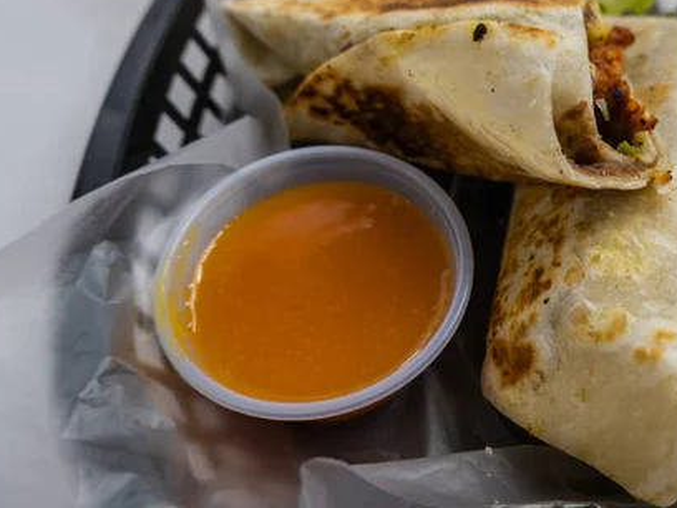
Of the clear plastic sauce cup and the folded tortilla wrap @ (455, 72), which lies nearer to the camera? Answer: The folded tortilla wrap
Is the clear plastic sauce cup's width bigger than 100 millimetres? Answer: No
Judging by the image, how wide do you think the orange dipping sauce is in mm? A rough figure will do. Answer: Approximately 65 millimetres
